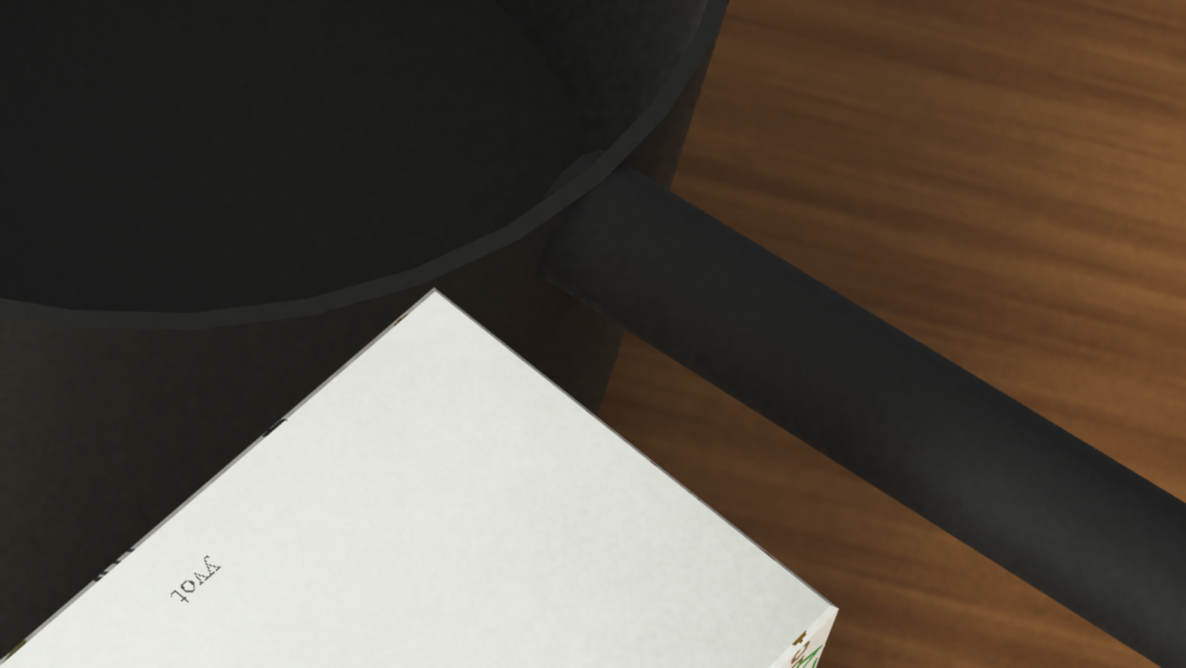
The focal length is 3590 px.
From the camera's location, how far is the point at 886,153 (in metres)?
0.705

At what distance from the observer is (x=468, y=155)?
0.685 m

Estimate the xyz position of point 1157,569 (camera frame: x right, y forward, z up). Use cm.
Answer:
(7.8, 49.8, -3.3)

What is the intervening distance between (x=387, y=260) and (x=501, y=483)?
0.881ft

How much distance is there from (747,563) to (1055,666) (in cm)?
25.3

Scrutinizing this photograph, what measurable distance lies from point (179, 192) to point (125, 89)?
26mm

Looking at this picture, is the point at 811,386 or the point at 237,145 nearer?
the point at 811,386

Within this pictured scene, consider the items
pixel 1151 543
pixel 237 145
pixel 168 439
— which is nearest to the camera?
pixel 1151 543

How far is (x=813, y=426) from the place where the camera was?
52.6cm

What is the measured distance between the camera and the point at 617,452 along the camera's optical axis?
1.338 ft

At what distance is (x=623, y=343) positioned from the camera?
67.0 centimetres

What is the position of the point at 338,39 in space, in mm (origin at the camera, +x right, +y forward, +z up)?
(-49, 697, 57)

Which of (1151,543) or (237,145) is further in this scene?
(237,145)

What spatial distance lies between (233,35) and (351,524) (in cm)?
30.9

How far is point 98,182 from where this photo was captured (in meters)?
0.669

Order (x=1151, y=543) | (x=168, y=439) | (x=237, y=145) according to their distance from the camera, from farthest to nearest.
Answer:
(x=237, y=145) → (x=168, y=439) → (x=1151, y=543)

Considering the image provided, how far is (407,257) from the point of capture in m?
0.669

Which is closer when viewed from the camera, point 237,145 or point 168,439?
point 168,439

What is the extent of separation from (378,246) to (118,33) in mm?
69

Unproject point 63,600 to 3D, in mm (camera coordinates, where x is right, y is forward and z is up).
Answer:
(-86, 585, -43)

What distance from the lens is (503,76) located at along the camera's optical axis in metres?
0.697

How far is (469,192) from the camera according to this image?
68.0 centimetres

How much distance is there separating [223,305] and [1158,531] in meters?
0.217
